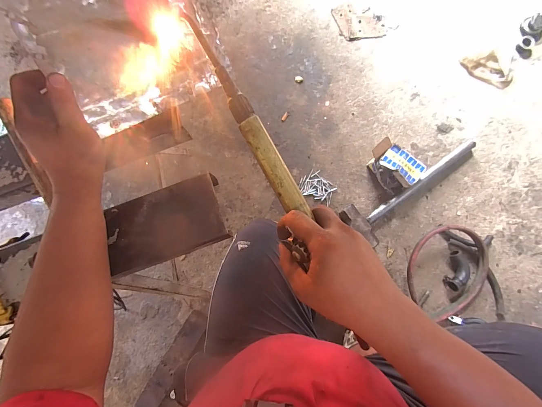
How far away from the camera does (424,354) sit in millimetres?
251

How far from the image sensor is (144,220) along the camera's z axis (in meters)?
0.383

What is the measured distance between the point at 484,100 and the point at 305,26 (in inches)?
25.64

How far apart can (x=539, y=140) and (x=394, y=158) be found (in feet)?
1.571

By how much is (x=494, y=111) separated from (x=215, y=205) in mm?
989

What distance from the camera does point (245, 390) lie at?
1.054ft

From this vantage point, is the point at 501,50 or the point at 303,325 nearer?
the point at 303,325

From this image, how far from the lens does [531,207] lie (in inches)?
32.98

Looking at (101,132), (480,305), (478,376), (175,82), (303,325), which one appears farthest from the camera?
(480,305)

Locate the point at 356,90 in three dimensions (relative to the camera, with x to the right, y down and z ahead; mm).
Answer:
(293, -387, 925)

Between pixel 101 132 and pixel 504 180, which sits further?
pixel 504 180

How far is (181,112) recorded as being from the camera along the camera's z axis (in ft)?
3.091

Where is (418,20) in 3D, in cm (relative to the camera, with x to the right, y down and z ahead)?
(50.0, -61.7, 92.5)

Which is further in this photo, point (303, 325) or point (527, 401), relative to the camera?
point (303, 325)

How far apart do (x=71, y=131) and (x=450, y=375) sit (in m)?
0.473

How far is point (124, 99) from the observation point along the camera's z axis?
362 millimetres

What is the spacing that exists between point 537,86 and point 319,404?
1.151m

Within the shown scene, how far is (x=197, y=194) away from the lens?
380 millimetres

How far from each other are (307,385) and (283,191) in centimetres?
23.5

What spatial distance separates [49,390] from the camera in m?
0.260

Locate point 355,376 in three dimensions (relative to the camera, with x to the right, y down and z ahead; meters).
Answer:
(0.110, 0.224, 0.343)

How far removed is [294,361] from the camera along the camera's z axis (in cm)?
35.0

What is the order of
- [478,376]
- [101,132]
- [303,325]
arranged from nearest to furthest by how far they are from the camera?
1. [478,376]
2. [101,132]
3. [303,325]
